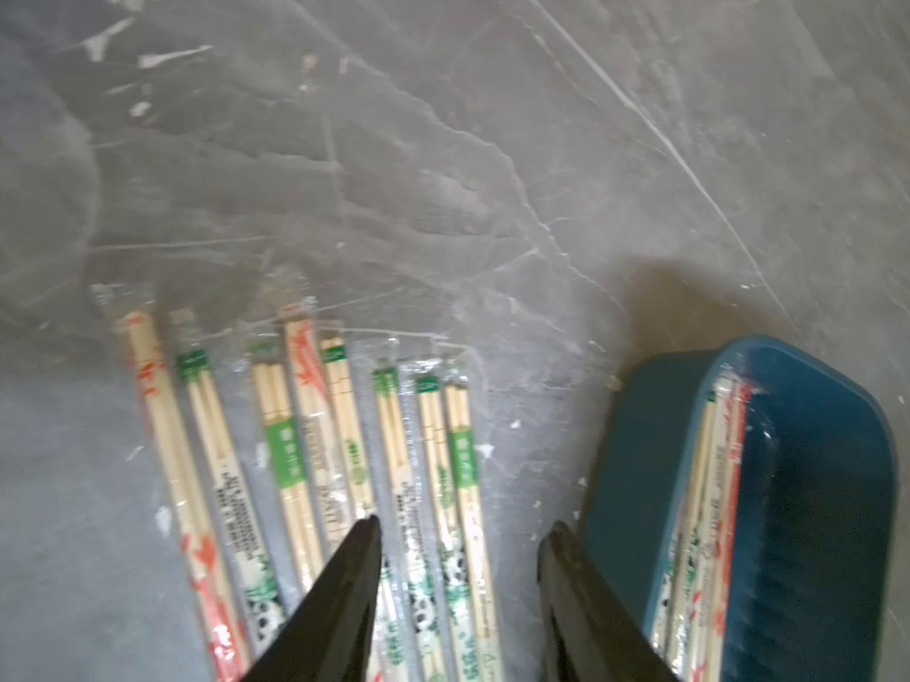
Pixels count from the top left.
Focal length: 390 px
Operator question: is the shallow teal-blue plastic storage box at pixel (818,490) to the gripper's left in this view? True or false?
false
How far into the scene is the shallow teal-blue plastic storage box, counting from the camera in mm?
Looks like 244 mm.
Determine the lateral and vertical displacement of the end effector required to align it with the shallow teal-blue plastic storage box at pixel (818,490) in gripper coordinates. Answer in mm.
Go 229 mm right and 110 mm down.
